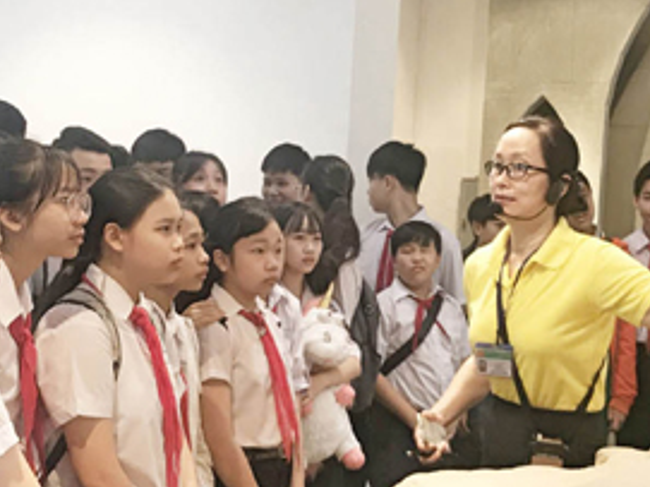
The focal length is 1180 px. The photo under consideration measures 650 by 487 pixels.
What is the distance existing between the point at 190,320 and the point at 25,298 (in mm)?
552

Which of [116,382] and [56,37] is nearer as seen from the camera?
[116,382]

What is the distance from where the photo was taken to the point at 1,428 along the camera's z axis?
1721 mm

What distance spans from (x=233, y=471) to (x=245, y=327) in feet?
1.30

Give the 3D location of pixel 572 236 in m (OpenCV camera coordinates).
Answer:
(0.64, -0.02, 3.01)

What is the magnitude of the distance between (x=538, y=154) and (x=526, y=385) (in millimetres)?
601

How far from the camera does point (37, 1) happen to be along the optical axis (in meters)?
6.68

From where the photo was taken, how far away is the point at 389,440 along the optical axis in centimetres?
436

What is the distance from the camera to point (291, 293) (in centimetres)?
393

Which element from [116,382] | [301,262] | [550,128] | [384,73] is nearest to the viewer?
[116,382]

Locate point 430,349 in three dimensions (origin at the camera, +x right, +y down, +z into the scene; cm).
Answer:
(40, 40, 442)

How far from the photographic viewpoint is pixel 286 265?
3955mm

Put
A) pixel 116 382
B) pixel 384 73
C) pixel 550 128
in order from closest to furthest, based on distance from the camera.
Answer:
pixel 116 382, pixel 550 128, pixel 384 73

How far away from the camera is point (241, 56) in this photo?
19.7 ft

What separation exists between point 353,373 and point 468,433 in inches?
23.0

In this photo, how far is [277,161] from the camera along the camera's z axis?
5.29 metres

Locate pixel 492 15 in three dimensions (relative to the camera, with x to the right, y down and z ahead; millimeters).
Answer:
(1220, -1647, 8517)

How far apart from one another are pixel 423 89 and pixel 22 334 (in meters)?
6.71

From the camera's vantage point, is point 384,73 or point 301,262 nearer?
point 301,262

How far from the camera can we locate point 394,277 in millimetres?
4790

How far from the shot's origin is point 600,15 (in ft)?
26.8

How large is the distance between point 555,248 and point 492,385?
0.41m
